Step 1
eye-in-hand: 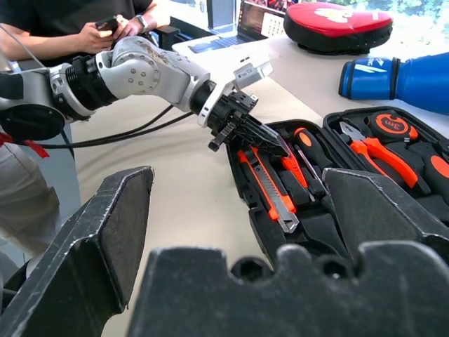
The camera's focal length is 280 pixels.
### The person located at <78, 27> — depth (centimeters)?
89.6 centimetres.

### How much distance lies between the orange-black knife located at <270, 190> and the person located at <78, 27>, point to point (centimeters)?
91.9 centimetres.

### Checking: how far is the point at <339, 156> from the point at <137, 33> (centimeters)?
82.6 centimetres.

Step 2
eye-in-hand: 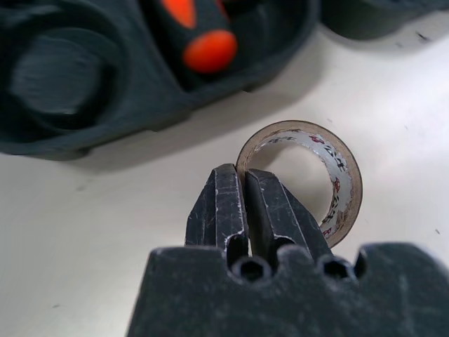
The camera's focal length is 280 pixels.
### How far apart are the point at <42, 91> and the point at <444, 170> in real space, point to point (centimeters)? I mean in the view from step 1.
46.3 centimetres.

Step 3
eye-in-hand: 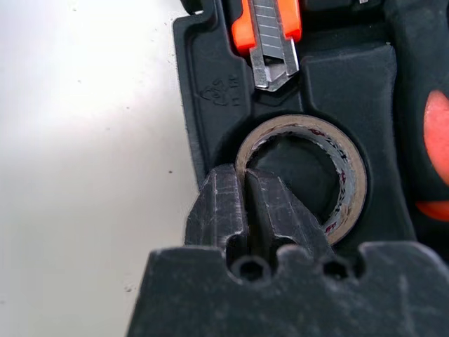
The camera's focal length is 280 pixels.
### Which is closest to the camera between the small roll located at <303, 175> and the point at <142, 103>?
The small roll located at <303, 175>.

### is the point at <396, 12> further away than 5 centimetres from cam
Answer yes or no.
Yes.

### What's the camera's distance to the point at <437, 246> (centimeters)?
10.3 centimetres.

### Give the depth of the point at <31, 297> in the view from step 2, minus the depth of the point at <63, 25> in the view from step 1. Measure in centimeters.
-76.1 centimetres.

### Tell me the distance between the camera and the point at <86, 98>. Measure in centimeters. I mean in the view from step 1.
31.4 centimetres.

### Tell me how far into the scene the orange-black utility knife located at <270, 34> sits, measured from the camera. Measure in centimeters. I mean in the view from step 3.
11.2 centimetres.

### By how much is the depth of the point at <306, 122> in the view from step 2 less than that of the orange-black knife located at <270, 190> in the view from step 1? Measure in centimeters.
19.7 centimetres.

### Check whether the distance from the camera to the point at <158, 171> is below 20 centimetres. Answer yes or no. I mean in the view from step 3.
Yes.

